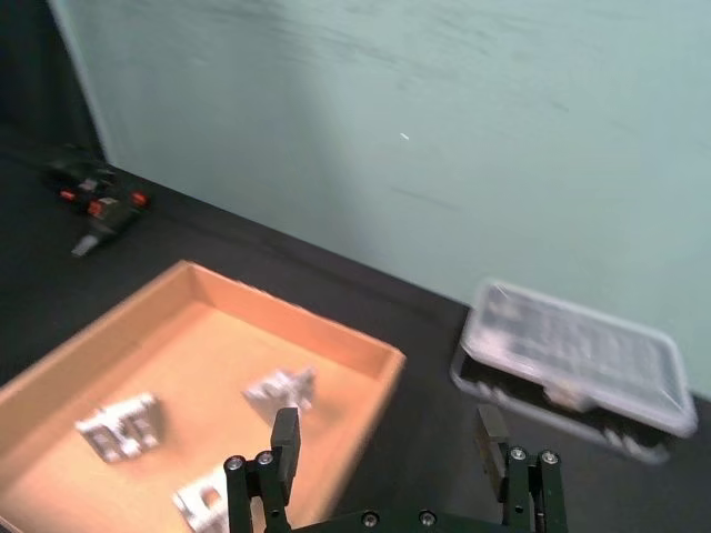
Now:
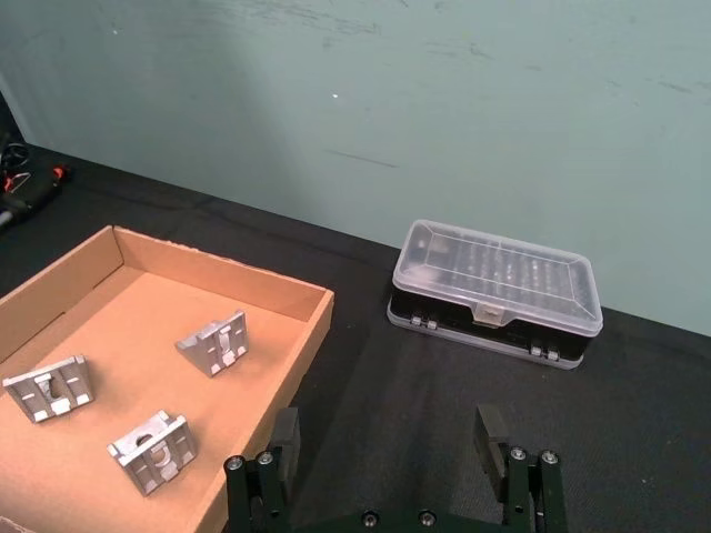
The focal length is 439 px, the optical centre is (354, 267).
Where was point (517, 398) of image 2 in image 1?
[590, 488]
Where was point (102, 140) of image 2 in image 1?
[173, 159]
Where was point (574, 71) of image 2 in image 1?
[661, 131]
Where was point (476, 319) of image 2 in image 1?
[551, 400]
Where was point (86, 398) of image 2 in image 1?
[154, 441]
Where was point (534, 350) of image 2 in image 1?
[609, 433]
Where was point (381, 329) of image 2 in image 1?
[446, 392]
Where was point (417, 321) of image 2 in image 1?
[484, 388]
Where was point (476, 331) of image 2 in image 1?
[547, 408]
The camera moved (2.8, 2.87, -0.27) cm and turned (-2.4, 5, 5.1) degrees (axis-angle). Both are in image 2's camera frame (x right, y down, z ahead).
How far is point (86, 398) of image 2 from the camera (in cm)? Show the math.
Match in image 1: (154, 441)
Lens distortion: small
Without the rotation = (154, 441) rotated by (2.4, -5, -5.1) degrees = (126, 446)
Shift in y = 446 - 398 = 48 px
Pixels from centre = 446 - 267 = 179 px
Depth = (focal length × move down - pixels from centre × move ahead) / shift = (439 × 2.87 - 179 × (-0.27)) / 48 = (1259.93 - (-48.33)) / 48 = 1308.26 / 48 = 27.3 cm
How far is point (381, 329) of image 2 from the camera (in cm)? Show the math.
Match in image 1: (446, 392)
Lens distortion: small
Without the rotation = (446, 392) rotated by (2.4, -5, -5.1) degrees = (416, 364)
Shift in x = 416 - 381 = 35 px
Pixels from centre = 416 - 354 = 62 px
Depth = (focal length × move right - pixels from centre × move ahead) / shift = (439 × 2.8 - 62 × (-0.27)) / 35 = (1229.2 - (-16.74)) / 35 = 1245.94 / 35 = 35.6 cm
